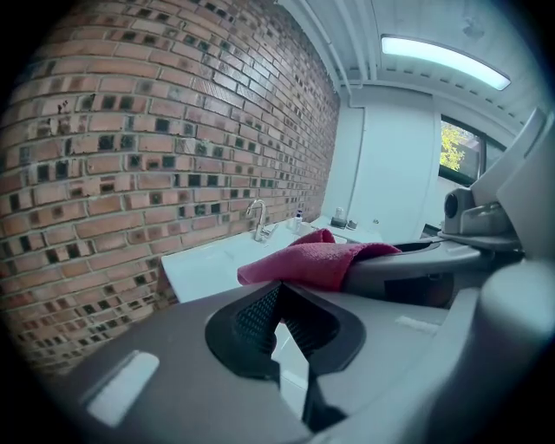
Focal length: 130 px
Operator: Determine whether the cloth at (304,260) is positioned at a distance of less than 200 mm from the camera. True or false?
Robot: True.
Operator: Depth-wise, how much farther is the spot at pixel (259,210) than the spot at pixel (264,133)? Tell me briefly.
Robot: Just about 173 mm.
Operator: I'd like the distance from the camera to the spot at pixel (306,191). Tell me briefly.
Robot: I'd say 1249 mm.
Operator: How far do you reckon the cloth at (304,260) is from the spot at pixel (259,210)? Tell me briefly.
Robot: Looks like 704 mm.
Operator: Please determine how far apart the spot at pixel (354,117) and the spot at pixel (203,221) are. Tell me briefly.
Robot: Approximately 2106 mm.
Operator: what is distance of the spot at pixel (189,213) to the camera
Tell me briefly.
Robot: Maybe 450 mm.
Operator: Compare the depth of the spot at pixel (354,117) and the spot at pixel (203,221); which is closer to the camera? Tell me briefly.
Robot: The spot at pixel (203,221), by the look of it.
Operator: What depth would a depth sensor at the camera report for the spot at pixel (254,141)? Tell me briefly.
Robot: It's about 586 mm away.
